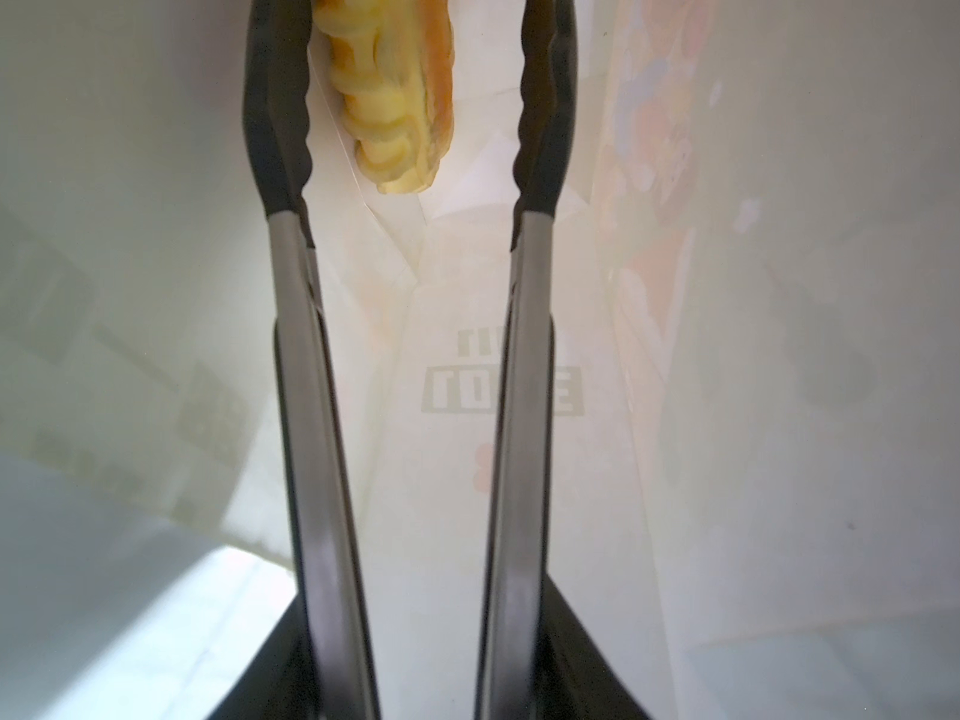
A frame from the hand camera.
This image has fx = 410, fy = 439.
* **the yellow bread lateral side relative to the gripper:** left
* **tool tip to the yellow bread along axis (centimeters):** 12.7
